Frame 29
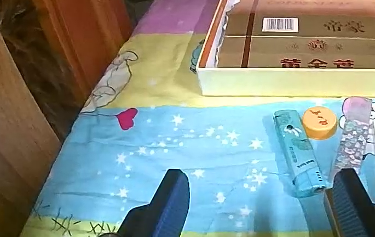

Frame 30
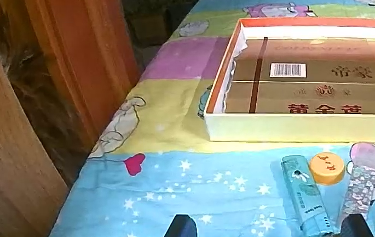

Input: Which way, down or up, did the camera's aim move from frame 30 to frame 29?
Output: down
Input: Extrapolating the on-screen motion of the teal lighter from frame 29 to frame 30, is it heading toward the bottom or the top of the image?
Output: the bottom
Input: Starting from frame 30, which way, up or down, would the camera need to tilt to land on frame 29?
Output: down
